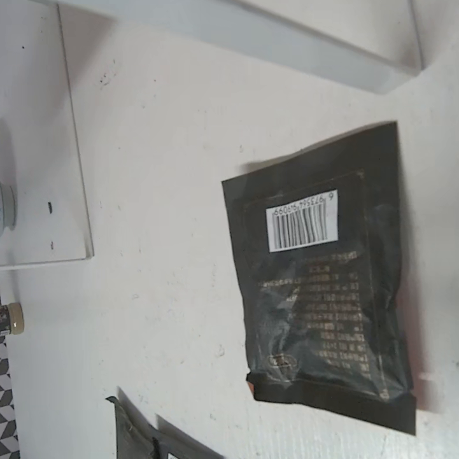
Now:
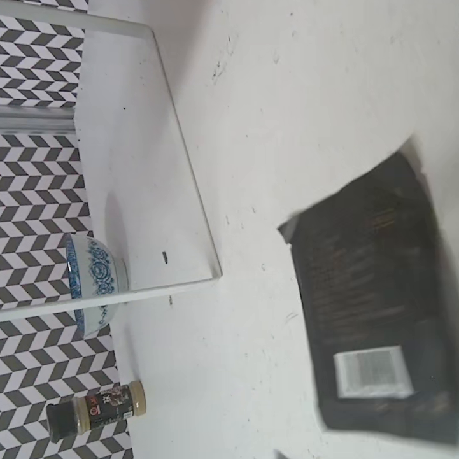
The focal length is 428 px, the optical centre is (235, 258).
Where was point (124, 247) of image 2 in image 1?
[13, 178]
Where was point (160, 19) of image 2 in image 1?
out of view
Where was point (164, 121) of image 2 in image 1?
[59, 92]
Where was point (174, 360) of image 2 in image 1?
[50, 297]
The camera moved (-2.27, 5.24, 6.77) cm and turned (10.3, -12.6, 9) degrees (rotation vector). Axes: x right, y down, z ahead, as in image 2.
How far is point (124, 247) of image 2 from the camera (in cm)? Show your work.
Match in image 1: (13, 178)
Lens distortion: small, but non-square pixels can throw off triangulation
Depth ≈ 46.4 cm
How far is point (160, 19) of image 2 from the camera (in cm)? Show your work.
Match in image 1: out of view, so can't triangulate
Depth ≈ 29.5 cm
